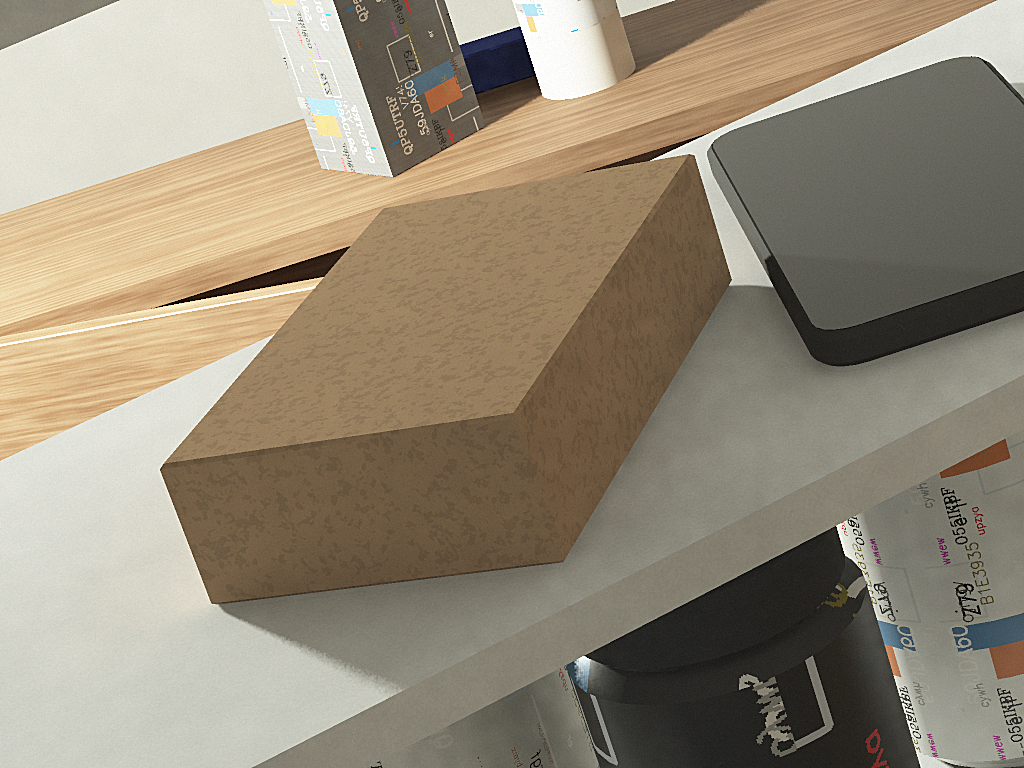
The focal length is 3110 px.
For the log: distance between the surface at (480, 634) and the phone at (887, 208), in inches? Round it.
approx 7 in
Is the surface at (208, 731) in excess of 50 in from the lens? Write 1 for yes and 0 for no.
0
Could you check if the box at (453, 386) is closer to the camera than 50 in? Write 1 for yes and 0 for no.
1
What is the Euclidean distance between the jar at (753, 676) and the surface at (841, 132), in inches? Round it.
approx 7 in
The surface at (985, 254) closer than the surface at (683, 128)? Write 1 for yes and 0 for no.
1
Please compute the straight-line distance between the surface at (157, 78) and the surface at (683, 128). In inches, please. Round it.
Roughly 53 in.
